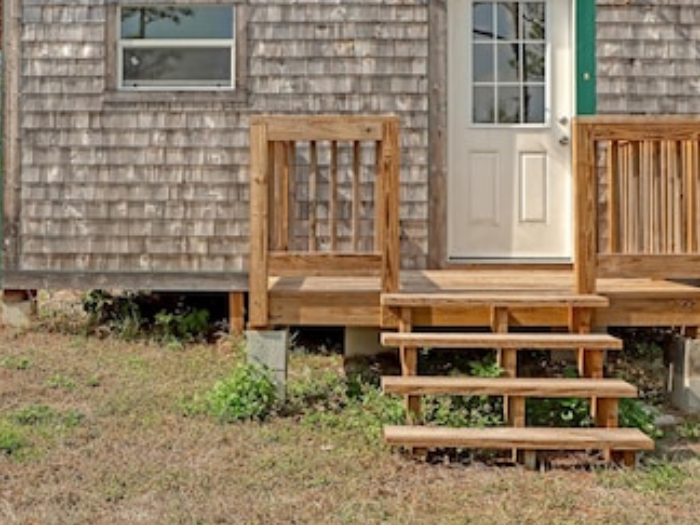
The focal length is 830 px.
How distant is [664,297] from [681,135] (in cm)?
86

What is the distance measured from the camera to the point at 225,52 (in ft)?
20.1

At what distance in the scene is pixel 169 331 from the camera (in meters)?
6.40

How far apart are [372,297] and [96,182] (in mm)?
2740

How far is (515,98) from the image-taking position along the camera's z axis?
6285mm

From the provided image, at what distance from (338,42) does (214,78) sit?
971mm

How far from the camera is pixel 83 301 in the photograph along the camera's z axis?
7.43 meters

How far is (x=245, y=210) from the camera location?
6216mm

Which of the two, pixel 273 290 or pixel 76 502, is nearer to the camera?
pixel 76 502

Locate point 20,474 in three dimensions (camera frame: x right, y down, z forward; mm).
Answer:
(-1358, 867, 3445)

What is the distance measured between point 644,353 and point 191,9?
408 cm

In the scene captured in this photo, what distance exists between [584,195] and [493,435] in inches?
51.8

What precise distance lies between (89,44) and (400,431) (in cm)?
396

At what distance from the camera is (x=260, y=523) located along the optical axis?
3.02 metres

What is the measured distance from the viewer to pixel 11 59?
6.05m

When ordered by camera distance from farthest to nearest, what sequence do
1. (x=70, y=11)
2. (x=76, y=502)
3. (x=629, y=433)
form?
1. (x=70, y=11)
2. (x=629, y=433)
3. (x=76, y=502)

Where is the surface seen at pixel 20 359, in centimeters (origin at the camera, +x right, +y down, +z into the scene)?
(-216, 63, 542)

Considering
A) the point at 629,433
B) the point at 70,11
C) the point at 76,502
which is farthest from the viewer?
the point at 70,11

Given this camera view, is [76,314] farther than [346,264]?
Yes

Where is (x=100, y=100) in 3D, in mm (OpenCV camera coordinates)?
(-1880, -1219, 6091)

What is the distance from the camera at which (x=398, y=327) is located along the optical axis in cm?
435

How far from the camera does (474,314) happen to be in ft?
14.5

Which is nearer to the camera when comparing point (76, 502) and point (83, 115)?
point (76, 502)
